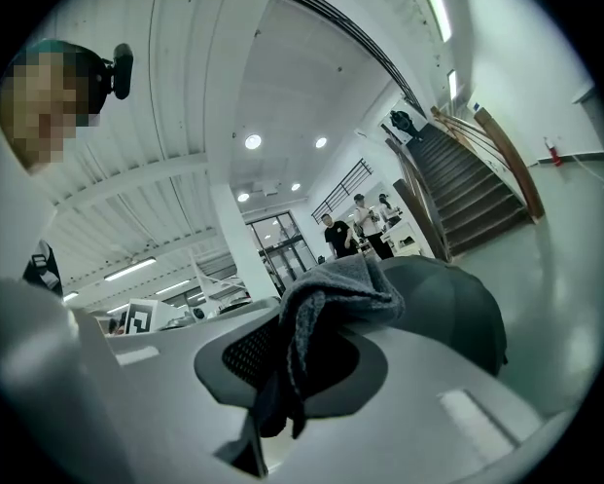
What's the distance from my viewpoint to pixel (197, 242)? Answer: Pixel (197, 242) sits about 2629 millimetres away.
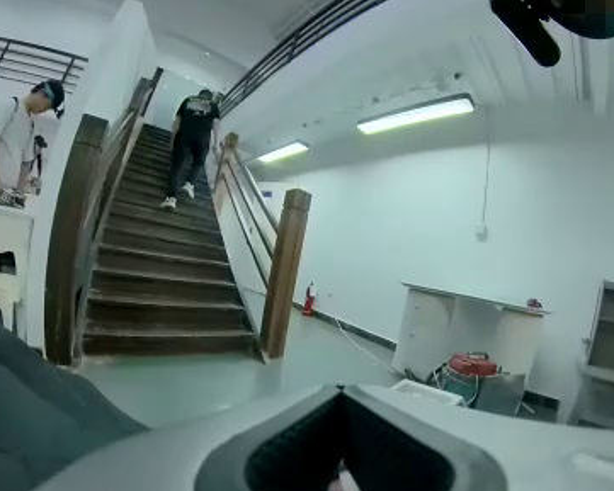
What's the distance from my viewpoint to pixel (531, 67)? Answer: Pixel (531, 67) sits about 1353 millimetres away.
